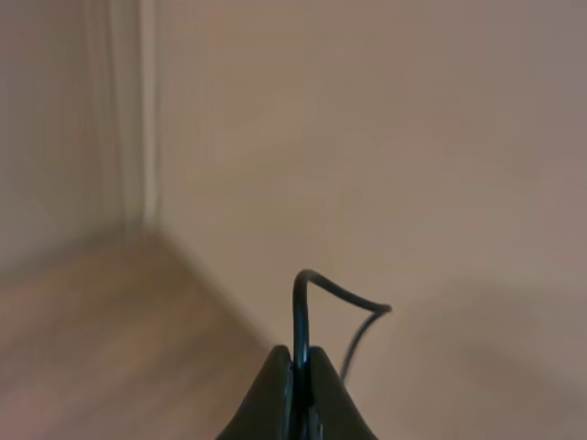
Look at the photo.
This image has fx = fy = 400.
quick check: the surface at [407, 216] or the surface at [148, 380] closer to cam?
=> surface at [407, 216]
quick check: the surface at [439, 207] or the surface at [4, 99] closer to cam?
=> surface at [439, 207]
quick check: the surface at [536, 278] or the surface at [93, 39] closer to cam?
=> surface at [536, 278]
